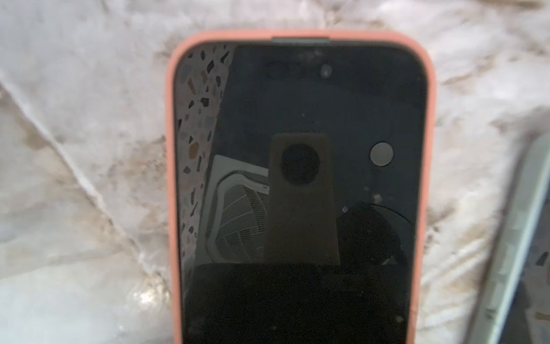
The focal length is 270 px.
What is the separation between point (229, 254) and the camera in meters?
0.075

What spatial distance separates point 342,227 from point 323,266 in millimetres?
11

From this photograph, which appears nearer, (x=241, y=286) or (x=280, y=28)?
(x=241, y=286)

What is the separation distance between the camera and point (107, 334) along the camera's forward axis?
0.319ft

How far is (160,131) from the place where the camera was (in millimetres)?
96

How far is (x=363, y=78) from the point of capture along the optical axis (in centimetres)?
7.4

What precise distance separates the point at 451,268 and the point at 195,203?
0.328 feet

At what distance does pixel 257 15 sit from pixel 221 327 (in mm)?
92

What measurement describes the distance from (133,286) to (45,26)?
0.082 meters

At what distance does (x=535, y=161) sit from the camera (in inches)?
3.84

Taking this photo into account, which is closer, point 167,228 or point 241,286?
point 241,286

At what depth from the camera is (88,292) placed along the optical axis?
3.80 inches

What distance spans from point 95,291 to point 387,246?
9.9 cm

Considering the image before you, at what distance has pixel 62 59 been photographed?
3.71 inches

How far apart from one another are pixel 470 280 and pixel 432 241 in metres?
0.024

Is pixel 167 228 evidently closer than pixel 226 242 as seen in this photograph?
No

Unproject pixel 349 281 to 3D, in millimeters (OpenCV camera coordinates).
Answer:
(21, 28, 72)

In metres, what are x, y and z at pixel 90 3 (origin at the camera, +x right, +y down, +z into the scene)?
(-0.056, -0.048, 0.094)

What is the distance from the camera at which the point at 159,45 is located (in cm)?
9.5

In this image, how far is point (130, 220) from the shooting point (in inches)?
3.80

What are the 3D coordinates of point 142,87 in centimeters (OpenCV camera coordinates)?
(-4.3, -2.5, 9.5)
